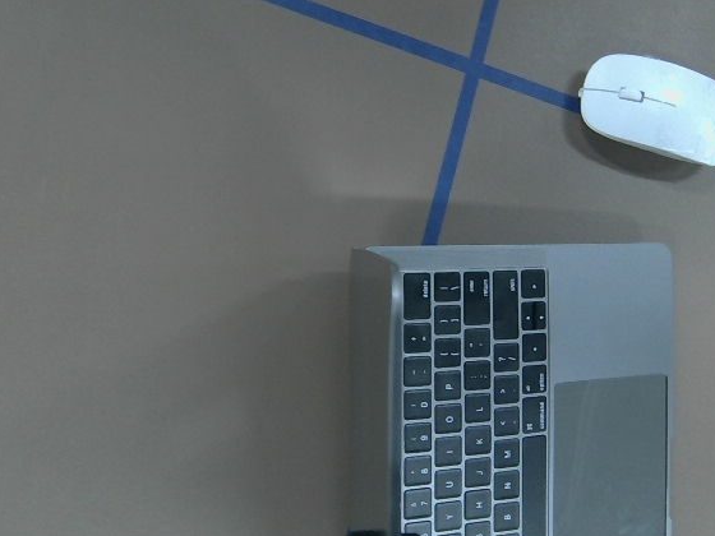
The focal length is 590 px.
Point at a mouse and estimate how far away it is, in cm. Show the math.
Position in the image: (651, 104)
Endpoints: (645, 148), (672, 63)
Size in pixels = sqrt((672 - 645)^2 + (148 - 63)^2) = 89 px
Real size: about 5.9 cm
Distance from the camera = focal length * real size / size in pixels = 590 * 5.9 / 89 = 39.1 cm
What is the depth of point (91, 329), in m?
0.33
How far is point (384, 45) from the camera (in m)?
0.37
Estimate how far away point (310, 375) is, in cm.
35.3
